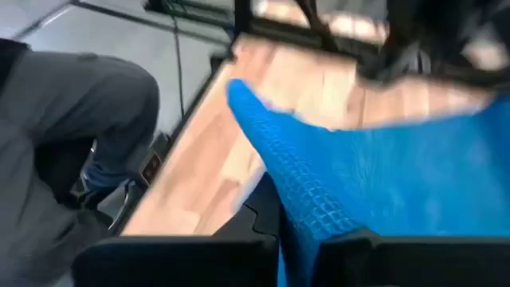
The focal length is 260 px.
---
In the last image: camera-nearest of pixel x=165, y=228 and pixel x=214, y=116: pixel x=165, y=228
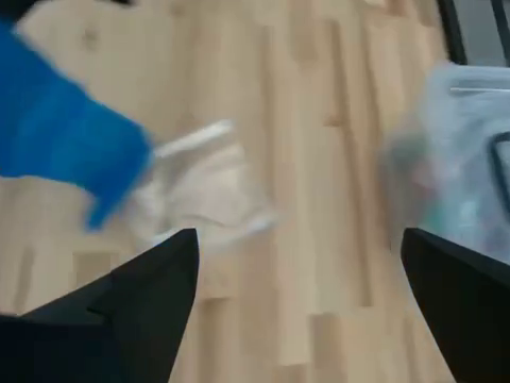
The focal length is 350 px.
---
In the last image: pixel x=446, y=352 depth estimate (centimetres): 8.3
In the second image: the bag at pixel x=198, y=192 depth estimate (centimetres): 42.6
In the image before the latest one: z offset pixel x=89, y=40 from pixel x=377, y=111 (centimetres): 132.0
